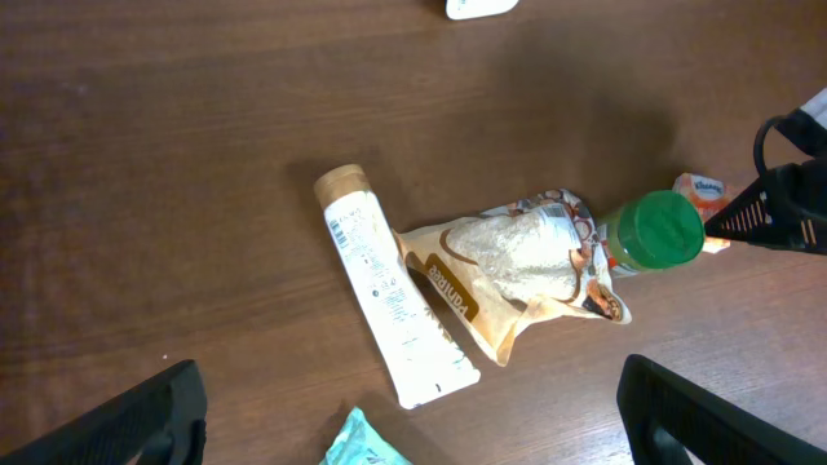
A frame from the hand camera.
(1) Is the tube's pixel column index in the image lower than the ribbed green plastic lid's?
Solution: yes
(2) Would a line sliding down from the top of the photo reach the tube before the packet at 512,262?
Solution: no
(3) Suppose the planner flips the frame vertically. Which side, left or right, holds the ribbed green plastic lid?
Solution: right
